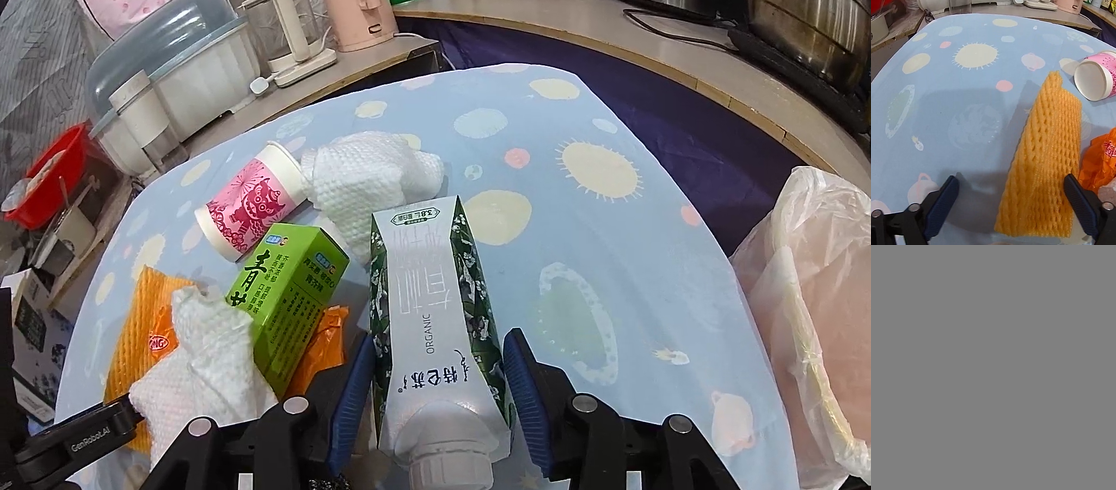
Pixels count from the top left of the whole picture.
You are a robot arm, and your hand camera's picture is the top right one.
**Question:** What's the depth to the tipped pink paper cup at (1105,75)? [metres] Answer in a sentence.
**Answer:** The distance between the lens and the tipped pink paper cup at (1105,75) is 0.124 metres.

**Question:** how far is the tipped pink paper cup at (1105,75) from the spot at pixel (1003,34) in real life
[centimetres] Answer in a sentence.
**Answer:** The estimated distance from the tipped pink paper cup at (1105,75) to the spot at pixel (1003,34) is 18.7 centimetres.

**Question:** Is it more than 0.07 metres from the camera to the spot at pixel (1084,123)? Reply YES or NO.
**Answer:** YES.

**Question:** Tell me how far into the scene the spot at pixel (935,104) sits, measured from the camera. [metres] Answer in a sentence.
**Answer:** Relative to the camera, the spot at pixel (935,104) sits at a depth of 0.157 metres.

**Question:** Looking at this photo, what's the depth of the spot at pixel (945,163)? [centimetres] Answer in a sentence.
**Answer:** The spot at pixel (945,163) is at a depth of 12.5 centimetres.

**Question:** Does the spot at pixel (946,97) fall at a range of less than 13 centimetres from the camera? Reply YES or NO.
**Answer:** NO.

